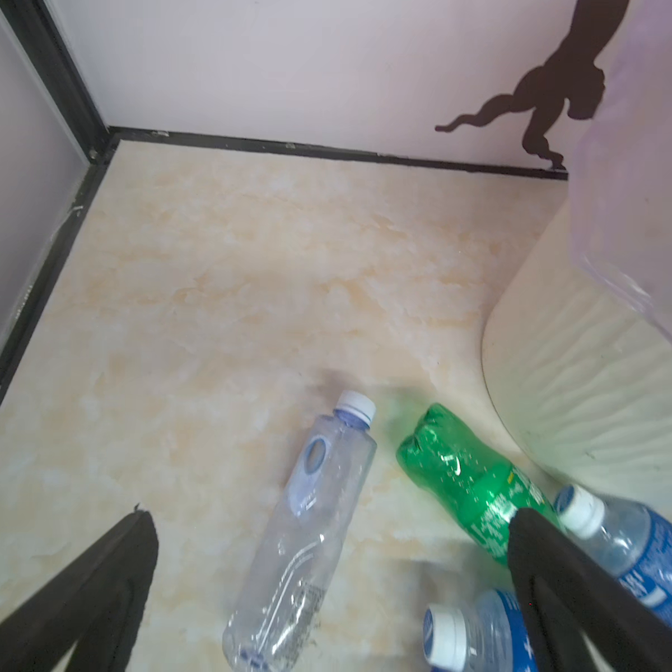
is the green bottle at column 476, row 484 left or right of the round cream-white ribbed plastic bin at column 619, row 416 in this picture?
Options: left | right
left
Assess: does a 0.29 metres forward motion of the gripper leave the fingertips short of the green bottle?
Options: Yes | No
No
